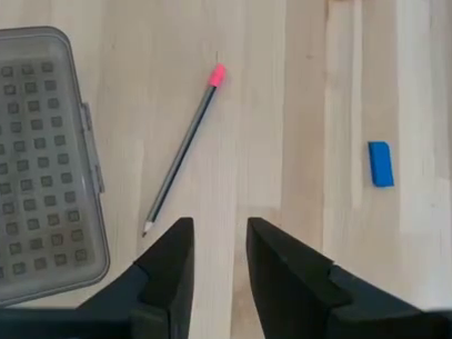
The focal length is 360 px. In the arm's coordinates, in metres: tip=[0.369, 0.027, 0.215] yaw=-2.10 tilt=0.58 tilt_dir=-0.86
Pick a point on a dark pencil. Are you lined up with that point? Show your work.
Dark pencil: pixel (219, 72)
Where the gripper would land: (137, 244)
Offset right in the picture: about 0.075 m
Offset up in the picture: about 0.168 m
Picture right, in the arm's axes = (cos(yaw), sin(yaw)) = (cos(-2.10), sin(-2.10)) = (-0.505, -0.863)
Picture up, in the arm's axes = (-sin(yaw), cos(yaw)) = (0.863, -0.505)
Move = offset right * picture right + offset up * picture up = 0.075 * (-0.505, -0.863) + 0.168 * (0.863, -0.505) = (0.107, -0.150) m
Goal = tip + move = (0.369, 0.027) + (0.107, -0.150) = (0.476, -0.123) m
Distance to move = sqrt(0.107^2 + (-0.150)^2) = 0.184 m
Lined up (within 0.02 m)? 0.184 >= 0.02, so no
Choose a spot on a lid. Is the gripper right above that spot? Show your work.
Lid: pixel (1, 157)
Where the gripper would land: (137, 244)
Offset right in the picture: about -0.118 m
Offset up in the picture: about 0.071 m
Picture right, in the arm's axes = (cos(yaw), sin(yaw)) = (cos(-2.10), sin(-2.10)) = (-0.505, -0.863)
Picture up, in the arm's axes = (-sin(yaw), cos(yaw)) = (0.863, -0.505)
Move = offset right * picture right + offset up * picture up = -0.118 * (-0.505, -0.863) + 0.071 * (0.863, -0.505) = (0.121, 0.066) m
Goal = tip + move = (0.369, 0.027) + (0.121, 0.066) = (0.490, 0.093) m
Distance to move = sqrt(0.121^2 + 0.066^2) = 0.138 m
Lined up (within 0.02 m)? 0.138 >= 0.02, so no
